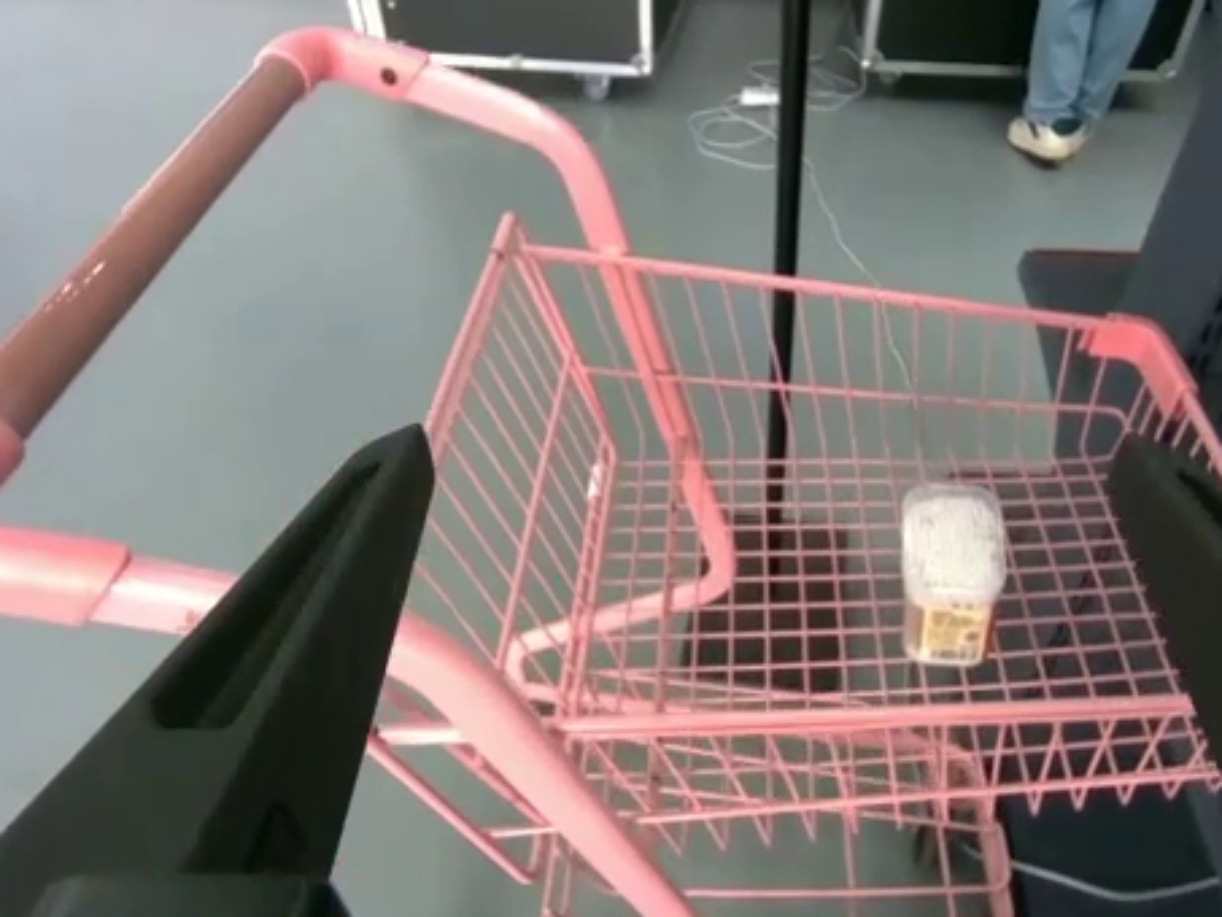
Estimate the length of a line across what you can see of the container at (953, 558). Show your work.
Real size ≈ 11.3 cm
Endpoints: (953, 484), (953, 664)
Size in pixels = 664 − 484 = 180 px
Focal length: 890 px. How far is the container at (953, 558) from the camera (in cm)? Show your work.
Distance = focal length × real size ÷ size in pixels = 890 × 11.3 ÷ 180 = 55.9 cm
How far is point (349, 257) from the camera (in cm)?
187.7
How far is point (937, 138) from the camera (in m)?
2.21
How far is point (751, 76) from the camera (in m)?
2.50
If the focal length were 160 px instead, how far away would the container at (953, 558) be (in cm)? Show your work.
Distance = focal length × real size ÷ size in pixels = 160 × 11.3 ÷ 180 = 10.0 cm
